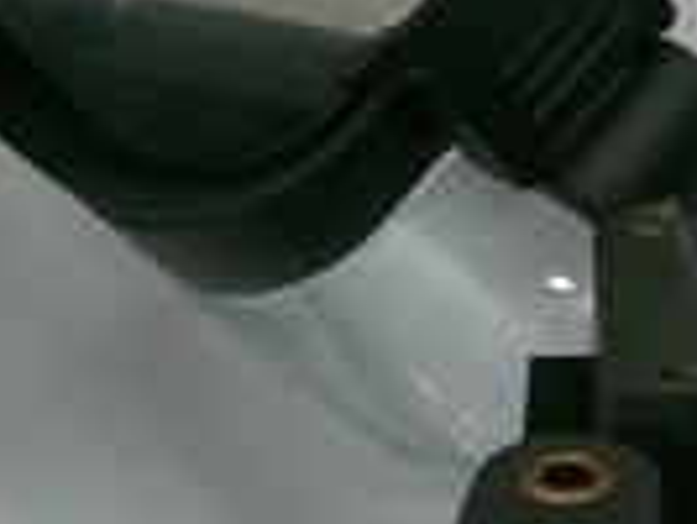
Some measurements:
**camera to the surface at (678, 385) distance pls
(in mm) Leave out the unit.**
73

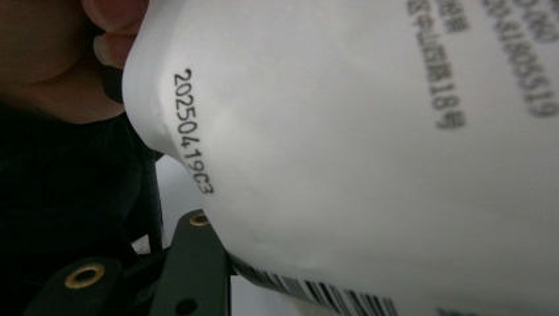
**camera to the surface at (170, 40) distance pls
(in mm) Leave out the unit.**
70

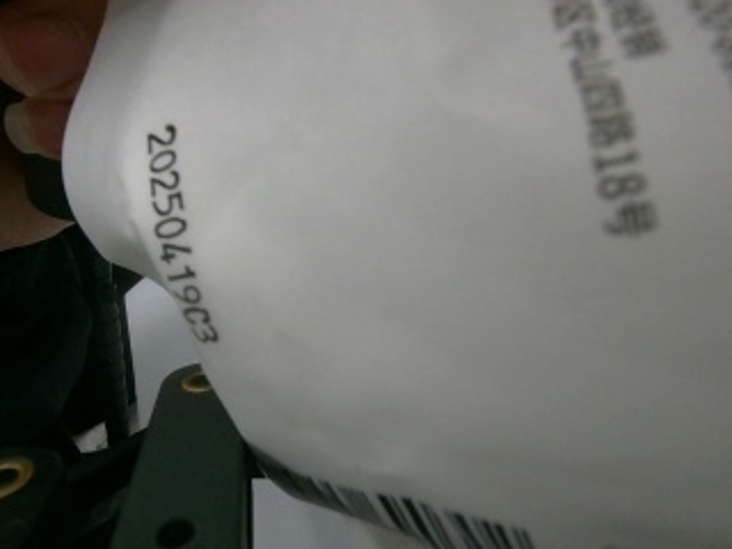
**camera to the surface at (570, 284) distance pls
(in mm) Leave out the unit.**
50

